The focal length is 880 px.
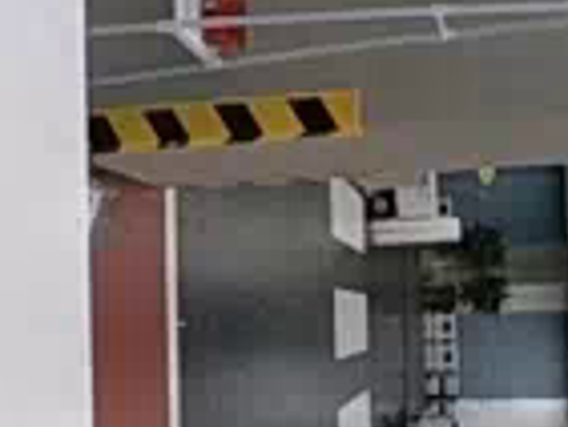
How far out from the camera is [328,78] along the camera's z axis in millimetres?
2146

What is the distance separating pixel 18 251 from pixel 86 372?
110 millimetres

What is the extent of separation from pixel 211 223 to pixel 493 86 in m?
1.894

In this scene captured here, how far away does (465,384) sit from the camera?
496.48 inches

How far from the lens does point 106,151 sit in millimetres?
2302

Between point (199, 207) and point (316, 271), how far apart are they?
2589 millimetres

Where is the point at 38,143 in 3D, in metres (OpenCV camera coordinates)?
(-0.147, -0.041, 0.518)

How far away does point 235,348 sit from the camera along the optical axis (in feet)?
13.103

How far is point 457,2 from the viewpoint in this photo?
2098 millimetres

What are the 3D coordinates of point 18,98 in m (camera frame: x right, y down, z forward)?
(-0.154, -0.066, 0.501)

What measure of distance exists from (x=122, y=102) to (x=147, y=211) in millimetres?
789

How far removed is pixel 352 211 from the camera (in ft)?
26.382

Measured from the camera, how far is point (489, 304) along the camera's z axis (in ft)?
41.761

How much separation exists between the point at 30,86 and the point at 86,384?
0.192m

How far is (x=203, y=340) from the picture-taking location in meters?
3.514

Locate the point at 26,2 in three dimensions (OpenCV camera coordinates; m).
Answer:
(-0.153, -0.124, 0.516)

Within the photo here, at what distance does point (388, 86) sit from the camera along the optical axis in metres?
2.117
